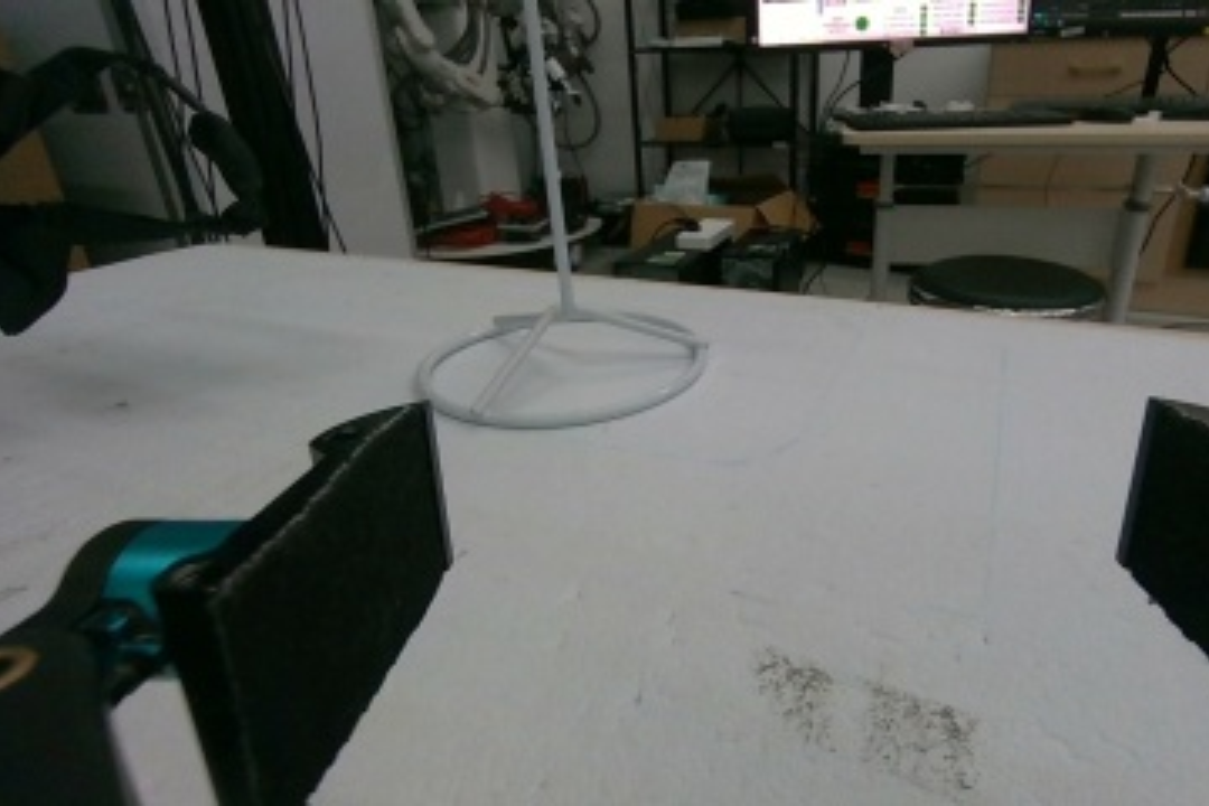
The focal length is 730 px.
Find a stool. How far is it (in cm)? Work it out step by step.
Position in the image: (999, 283)
Edge pixels: (915, 276), (1102, 293)
Size in the image = sqrt((1102 - 915)^2 + (293 - 276)^2) = 188 px
Physical size: about 29.6 cm
Distance = focal length * physical size / size in the image = 730 * 29.6 / 188 = 114.9 cm
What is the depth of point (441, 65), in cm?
227.5
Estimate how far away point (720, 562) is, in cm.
21.4
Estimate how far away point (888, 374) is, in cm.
33.4
